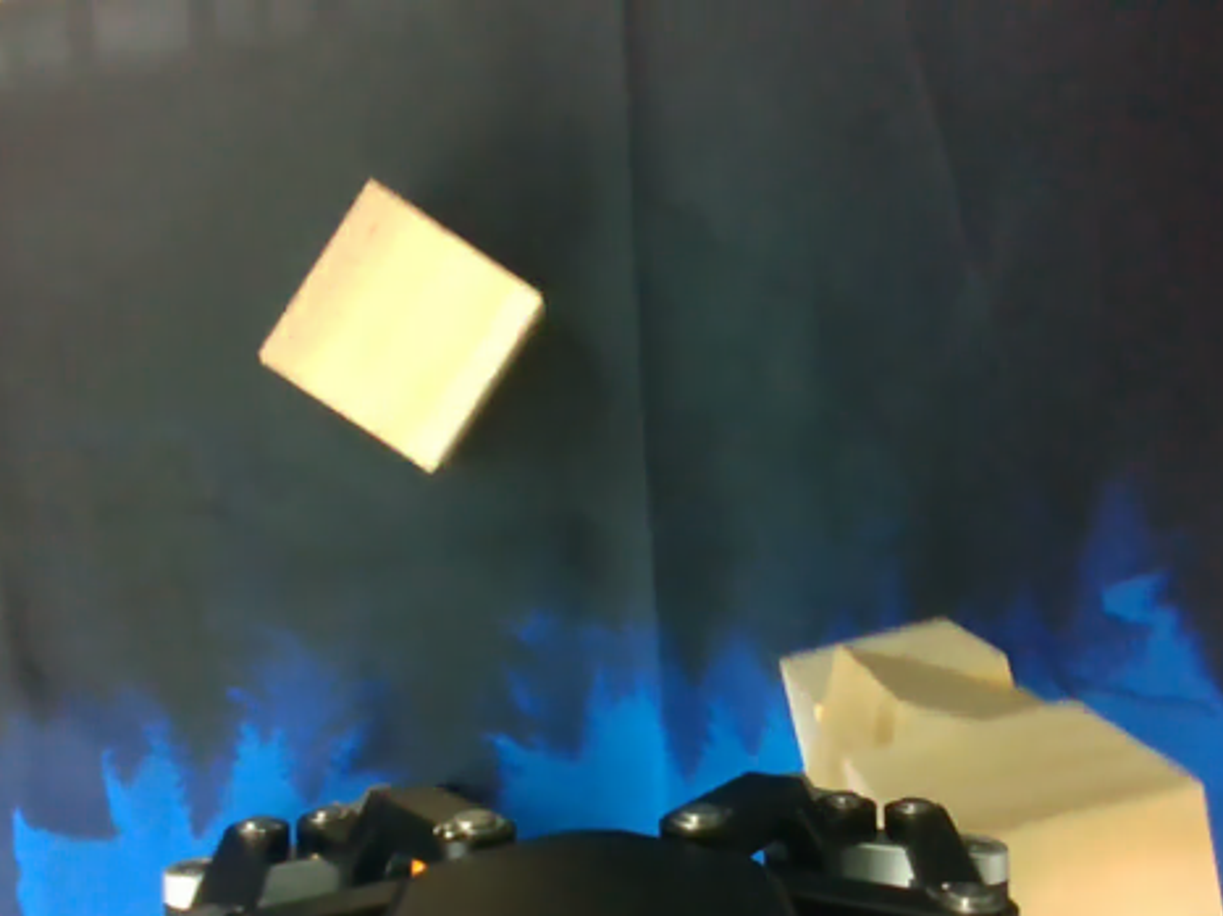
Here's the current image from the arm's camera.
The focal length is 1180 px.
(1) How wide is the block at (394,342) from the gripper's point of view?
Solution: Around 61 mm, I'd say.
